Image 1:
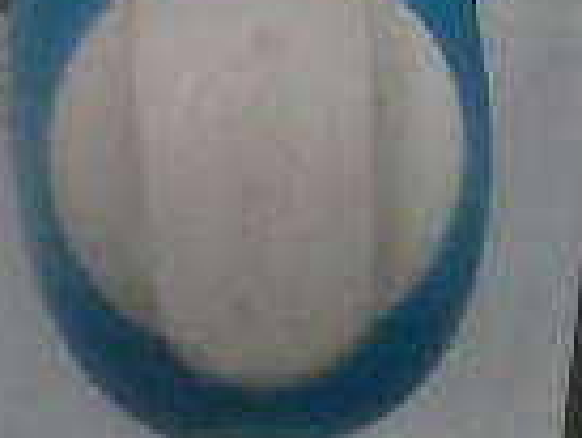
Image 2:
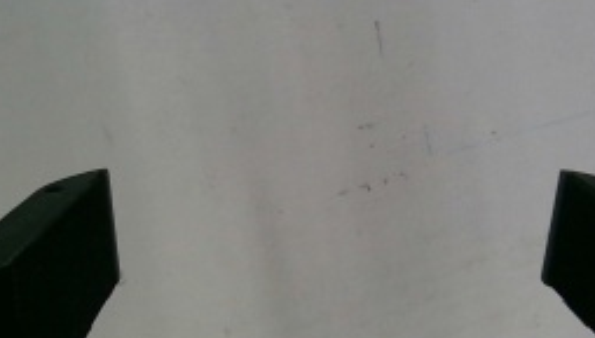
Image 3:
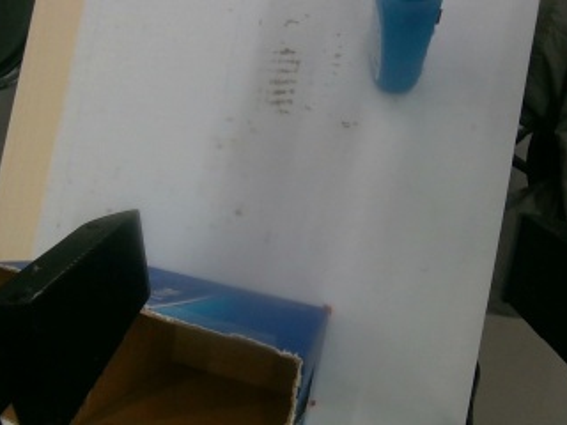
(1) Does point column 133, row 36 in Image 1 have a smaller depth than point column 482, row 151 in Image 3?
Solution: Yes
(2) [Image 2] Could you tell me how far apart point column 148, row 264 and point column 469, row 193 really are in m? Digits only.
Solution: 0.152
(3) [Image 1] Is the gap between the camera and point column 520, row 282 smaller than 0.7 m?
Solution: Yes
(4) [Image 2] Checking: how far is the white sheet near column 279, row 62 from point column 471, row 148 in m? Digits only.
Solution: 0.099
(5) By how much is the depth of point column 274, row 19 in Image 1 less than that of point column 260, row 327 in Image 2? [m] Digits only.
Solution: 0.159
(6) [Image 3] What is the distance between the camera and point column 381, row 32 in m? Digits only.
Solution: 0.298
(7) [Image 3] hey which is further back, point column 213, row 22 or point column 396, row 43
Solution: point column 213, row 22
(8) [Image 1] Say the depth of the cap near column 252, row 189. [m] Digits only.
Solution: 0.075
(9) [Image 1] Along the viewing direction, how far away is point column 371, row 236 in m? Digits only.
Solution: 0.078
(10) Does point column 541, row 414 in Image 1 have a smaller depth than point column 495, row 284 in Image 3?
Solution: Yes
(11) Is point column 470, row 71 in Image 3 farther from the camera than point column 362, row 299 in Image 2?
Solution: Yes
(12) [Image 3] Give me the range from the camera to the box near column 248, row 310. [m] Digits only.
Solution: 0.309
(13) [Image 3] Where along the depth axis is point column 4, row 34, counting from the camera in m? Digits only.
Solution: 0.804
